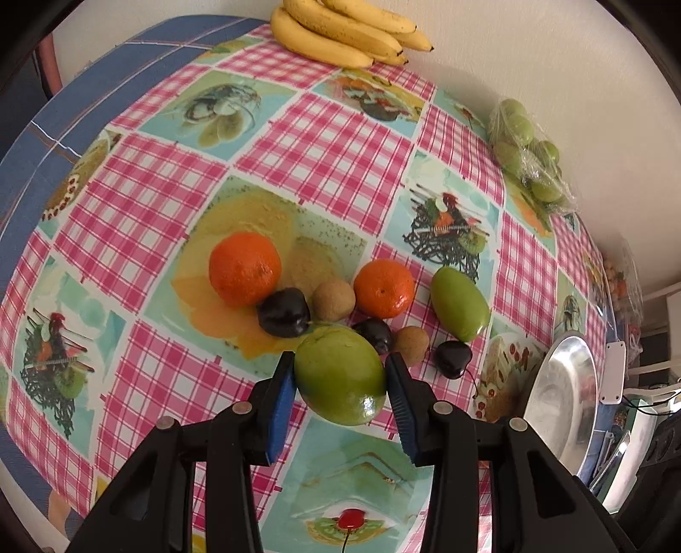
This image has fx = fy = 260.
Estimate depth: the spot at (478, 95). ~28.1 centimeters.
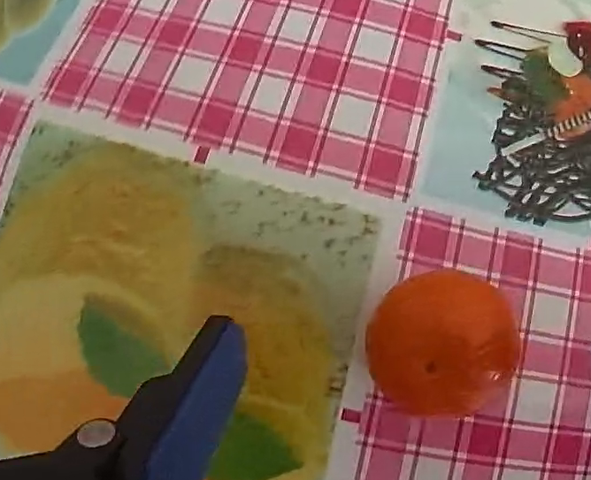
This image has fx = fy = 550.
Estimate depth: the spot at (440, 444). ~13.8 centimeters.
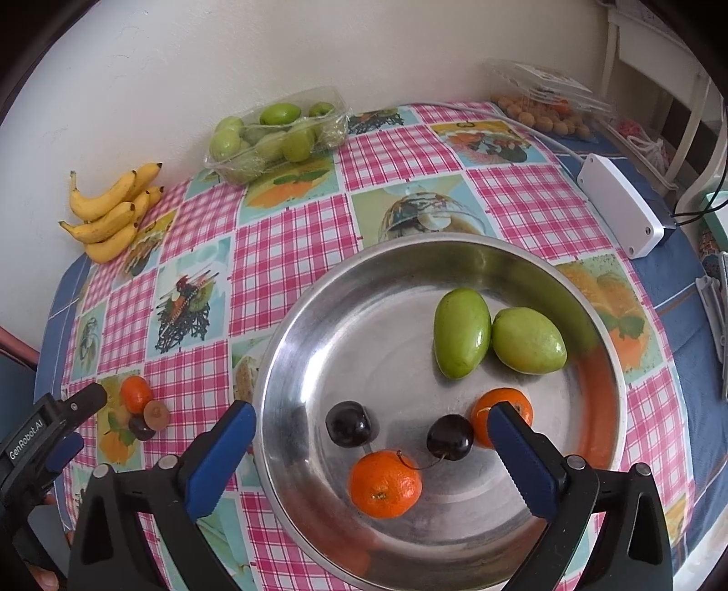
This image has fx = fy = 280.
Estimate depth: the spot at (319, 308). ~18.2 centimeters.
